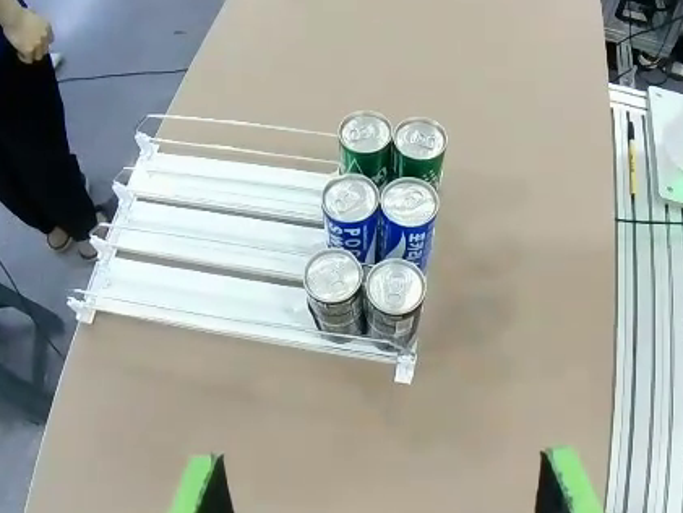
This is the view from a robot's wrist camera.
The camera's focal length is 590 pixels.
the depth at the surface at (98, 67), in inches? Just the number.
79.3
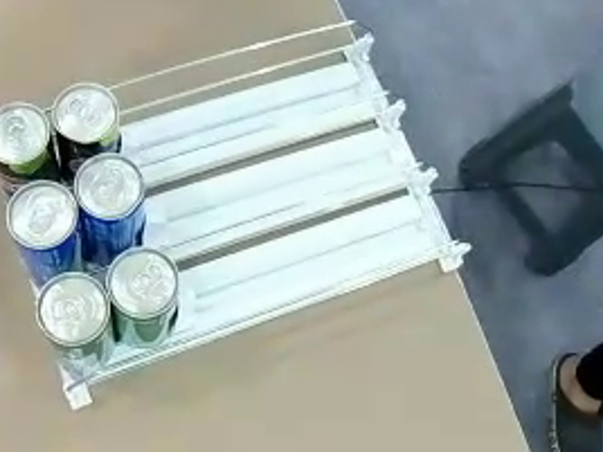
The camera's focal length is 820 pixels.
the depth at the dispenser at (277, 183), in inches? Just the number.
29.5
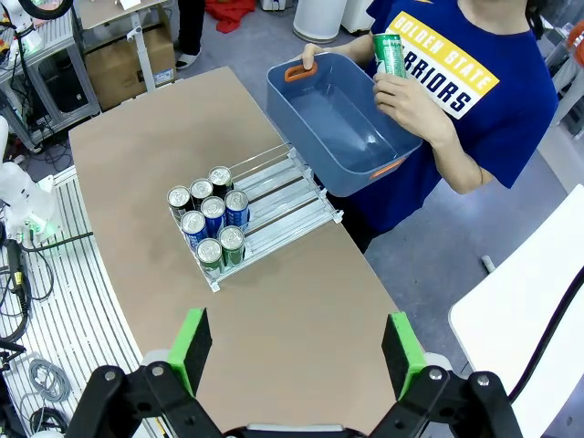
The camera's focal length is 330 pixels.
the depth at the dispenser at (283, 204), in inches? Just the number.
33.7
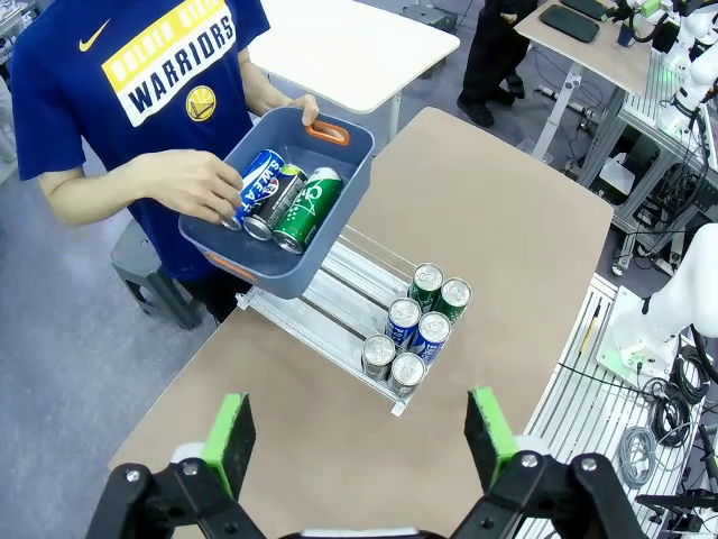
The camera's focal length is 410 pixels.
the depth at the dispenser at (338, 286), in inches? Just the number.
31.5
